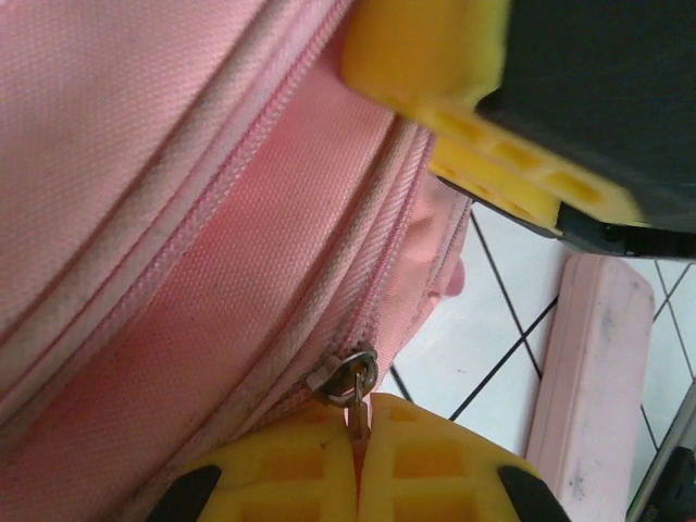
Q: Distance from camera to point x=472, y=370 minus distance to point x=113, y=389: what is it? A rough figure will do.
A: approx. 19 cm
Q: Tell me the distance from the viewpoint to point x=650, y=376. A rough figure will do.
A: approx. 39 cm
Q: Which has the larger distance to the camera, point x=235, y=162 or point x=647, y=431?
A: point x=647, y=431
Q: I'd like the distance from the camera to point x=476, y=134. A rough figure will do.
A: approx. 8 cm
Q: Is the camera more than 3.3 cm away from point x=138, y=480?
A: yes
Q: How far from point x=472, y=370 is point x=138, y=480? A rough figure will do.
A: approx. 22 cm
